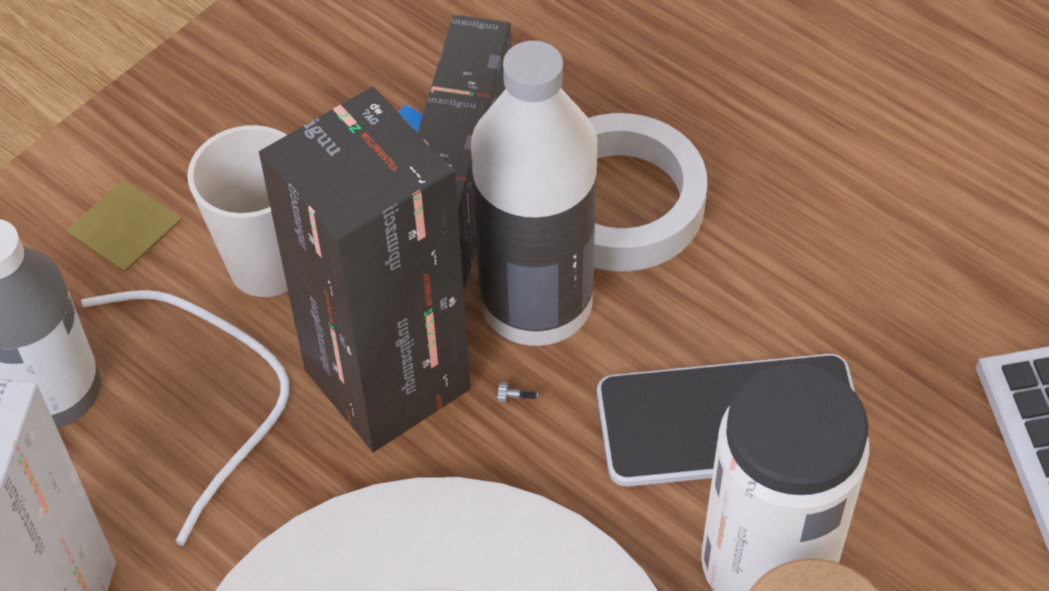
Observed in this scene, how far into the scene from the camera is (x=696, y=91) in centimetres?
117.3

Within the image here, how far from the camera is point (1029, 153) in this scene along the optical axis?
3.739 feet

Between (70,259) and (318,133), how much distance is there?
0.279 metres

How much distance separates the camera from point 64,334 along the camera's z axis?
983 millimetres

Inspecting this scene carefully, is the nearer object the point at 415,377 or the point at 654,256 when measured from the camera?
the point at 415,377

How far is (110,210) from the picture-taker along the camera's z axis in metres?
1.121

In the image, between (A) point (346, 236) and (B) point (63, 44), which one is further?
(B) point (63, 44)

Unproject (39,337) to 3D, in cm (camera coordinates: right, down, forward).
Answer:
(-25.9, 2.2, 96.5)

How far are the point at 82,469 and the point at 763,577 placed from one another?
0.399 metres

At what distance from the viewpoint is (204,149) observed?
1032 millimetres

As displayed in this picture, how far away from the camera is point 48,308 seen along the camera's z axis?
959 mm

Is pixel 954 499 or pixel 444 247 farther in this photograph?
pixel 954 499

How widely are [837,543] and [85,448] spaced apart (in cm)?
42.5

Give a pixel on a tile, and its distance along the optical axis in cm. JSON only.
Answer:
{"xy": [124, 226], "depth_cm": 111.4}

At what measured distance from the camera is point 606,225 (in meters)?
1.112

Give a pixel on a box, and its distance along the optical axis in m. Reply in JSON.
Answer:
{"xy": [372, 265], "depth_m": 0.889}

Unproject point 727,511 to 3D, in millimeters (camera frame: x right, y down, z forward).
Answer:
(100, 106, 890)

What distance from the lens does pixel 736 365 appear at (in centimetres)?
104.3

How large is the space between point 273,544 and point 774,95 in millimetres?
445
